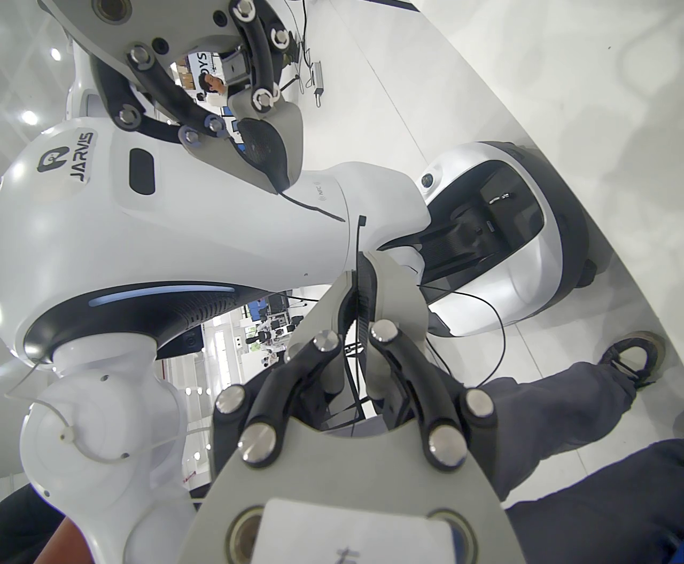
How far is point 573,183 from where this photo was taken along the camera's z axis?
0.242 meters

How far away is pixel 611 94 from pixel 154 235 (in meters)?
0.437

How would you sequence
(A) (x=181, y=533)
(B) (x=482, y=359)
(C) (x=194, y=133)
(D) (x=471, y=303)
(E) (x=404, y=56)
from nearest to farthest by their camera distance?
1. (C) (x=194, y=133)
2. (A) (x=181, y=533)
3. (D) (x=471, y=303)
4. (B) (x=482, y=359)
5. (E) (x=404, y=56)

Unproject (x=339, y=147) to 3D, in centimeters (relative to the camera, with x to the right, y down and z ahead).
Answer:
(-3.7, -105.7, 218.2)

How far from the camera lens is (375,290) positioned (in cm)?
10.1

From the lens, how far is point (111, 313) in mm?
237

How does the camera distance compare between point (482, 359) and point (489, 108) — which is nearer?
point (489, 108)

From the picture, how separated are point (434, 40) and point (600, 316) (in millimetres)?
1388

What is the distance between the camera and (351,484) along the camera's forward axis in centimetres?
5.3

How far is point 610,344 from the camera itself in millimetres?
677

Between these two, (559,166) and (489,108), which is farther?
(489,108)

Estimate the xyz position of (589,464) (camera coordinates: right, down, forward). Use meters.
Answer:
(0.779, 0.621, 0.735)

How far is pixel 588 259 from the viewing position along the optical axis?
25.61 inches

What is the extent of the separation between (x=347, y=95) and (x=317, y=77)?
645 millimetres

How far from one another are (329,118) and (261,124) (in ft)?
8.234

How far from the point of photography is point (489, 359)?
1145 millimetres

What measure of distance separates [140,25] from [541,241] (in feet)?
2.431

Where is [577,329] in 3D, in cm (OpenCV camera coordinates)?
(71.9, 18.4, 75.5)

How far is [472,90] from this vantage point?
1063 mm

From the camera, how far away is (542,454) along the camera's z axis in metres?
0.476

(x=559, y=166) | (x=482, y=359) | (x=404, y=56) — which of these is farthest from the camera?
(x=404, y=56)

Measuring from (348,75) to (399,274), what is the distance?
2.329m

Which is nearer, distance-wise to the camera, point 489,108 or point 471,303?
point 471,303
